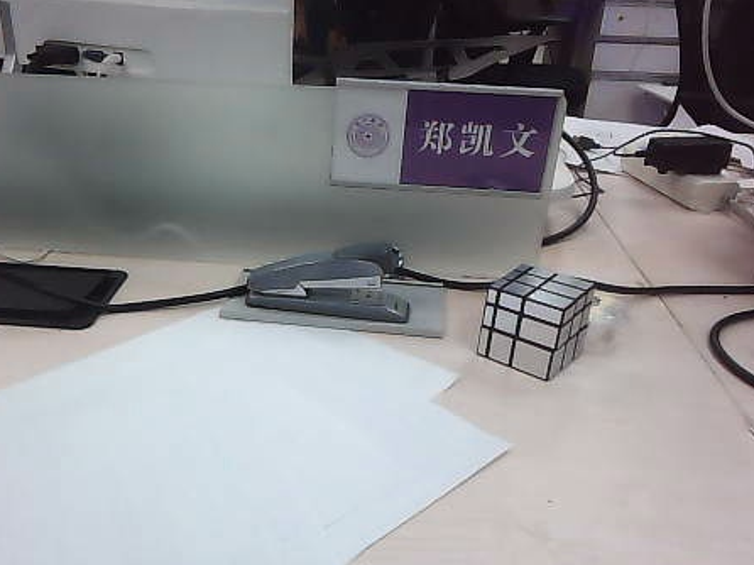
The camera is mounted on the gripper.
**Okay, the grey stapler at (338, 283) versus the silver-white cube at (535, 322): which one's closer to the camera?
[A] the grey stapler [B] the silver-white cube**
[B] the silver-white cube

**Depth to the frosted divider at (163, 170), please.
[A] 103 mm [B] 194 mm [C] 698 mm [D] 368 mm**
[C] 698 mm

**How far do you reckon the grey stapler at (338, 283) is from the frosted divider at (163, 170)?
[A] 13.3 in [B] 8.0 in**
[B] 8.0 in

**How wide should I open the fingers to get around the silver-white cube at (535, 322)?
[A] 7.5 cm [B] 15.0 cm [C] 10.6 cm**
[A] 7.5 cm

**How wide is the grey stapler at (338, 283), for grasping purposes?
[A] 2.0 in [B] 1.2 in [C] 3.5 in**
[A] 2.0 in

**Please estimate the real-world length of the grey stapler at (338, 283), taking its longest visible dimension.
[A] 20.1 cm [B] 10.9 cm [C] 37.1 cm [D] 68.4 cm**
[B] 10.9 cm

